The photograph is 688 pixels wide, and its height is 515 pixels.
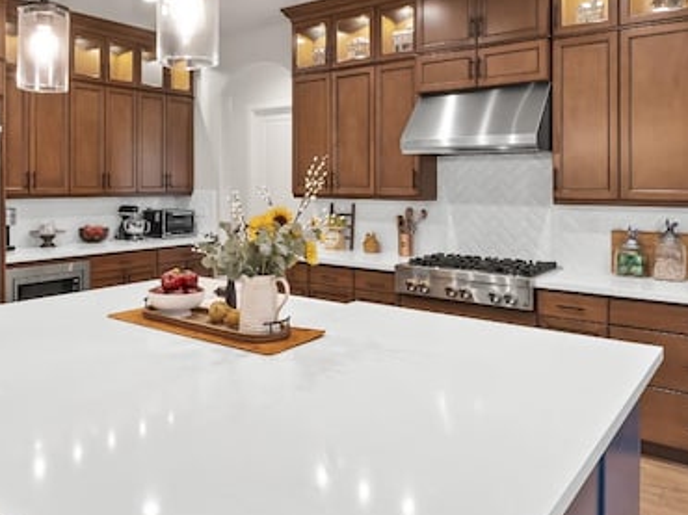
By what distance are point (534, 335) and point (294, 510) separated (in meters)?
1.45

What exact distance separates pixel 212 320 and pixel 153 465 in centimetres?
101

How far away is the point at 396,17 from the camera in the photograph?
4521mm

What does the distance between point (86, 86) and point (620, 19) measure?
146 inches

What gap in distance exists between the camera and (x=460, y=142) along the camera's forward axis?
13.2 ft

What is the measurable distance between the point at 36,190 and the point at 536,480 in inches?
171

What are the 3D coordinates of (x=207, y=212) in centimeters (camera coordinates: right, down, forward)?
(-126, -41, 597)

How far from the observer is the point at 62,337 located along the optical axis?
1995 mm

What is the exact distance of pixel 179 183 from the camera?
19.1ft

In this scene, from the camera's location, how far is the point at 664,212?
3.95 meters

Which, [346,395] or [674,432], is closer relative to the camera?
[346,395]

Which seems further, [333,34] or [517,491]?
[333,34]

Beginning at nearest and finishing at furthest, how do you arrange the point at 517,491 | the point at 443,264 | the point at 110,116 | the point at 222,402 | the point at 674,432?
the point at 517,491
the point at 222,402
the point at 674,432
the point at 443,264
the point at 110,116

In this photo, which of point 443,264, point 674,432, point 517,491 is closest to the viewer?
point 517,491

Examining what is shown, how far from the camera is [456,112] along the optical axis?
418 cm

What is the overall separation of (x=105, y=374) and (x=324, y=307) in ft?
3.52

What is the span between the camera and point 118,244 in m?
5.12

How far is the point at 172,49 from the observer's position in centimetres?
157

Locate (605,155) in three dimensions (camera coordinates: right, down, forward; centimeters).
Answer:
(142, -58, 385)

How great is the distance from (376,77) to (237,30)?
5.53 ft

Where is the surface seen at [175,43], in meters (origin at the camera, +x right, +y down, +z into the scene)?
(-0.42, -0.53, 1.56)

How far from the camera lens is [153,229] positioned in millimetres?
5696
